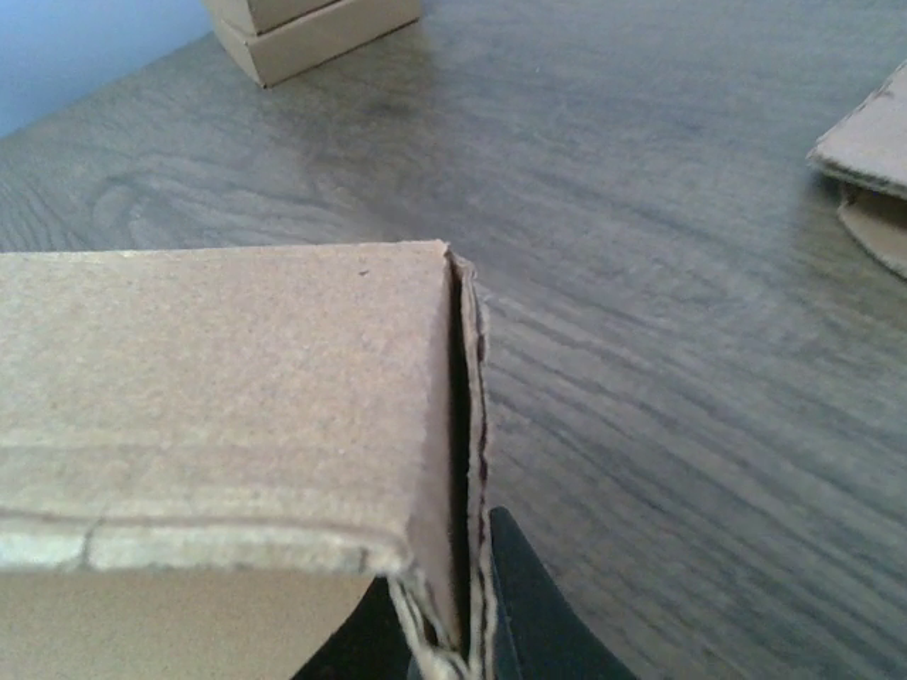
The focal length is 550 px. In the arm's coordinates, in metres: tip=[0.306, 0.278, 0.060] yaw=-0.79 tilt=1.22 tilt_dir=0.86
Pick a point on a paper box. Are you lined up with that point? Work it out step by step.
Paper box: at (342, 27)
Spot straight below the gripper: (460, 539)
Gap right in the picture ≈ -0.090 m
Gap up in the picture ≈ 0.401 m
Picture right, in the arm's axes = (cos(yaw), sin(yaw)) = (cos(-0.79), sin(-0.79)) = (0.704, -0.710)
Picture up, in the arm's axes = (-sin(yaw), cos(yaw)) = (0.710, 0.704)
Move = gap right × picture right + gap up × picture up = -0.090 × (0.704, -0.710) + 0.401 × (0.710, 0.704) = (0.221, 0.346) m
New position = tip + move = (0.306, 0.278) + (0.221, 0.346) = (0.527, 0.624) m
Distance to move = √(0.221² + 0.346²) = 0.411 m
Lined up (within 0.02 m)? 0.411 ≥ 0.02, so no
